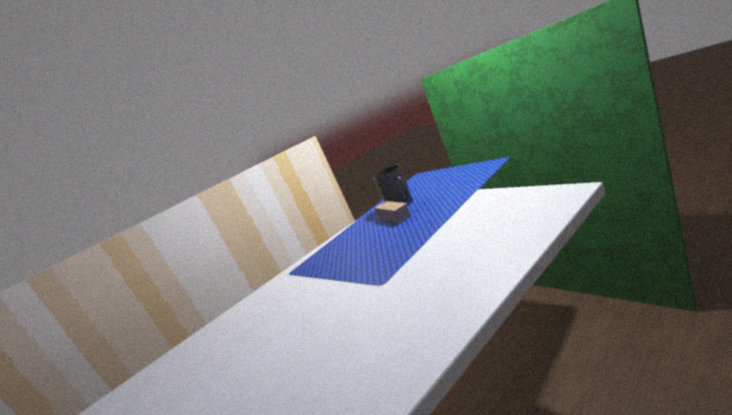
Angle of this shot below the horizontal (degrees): 16 degrees
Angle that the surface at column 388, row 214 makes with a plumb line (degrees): 0 degrees
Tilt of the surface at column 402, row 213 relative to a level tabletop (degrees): 90 degrees
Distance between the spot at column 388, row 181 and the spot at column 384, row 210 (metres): 0.097 m
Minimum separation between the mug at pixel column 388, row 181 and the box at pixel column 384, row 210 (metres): 0.011 m
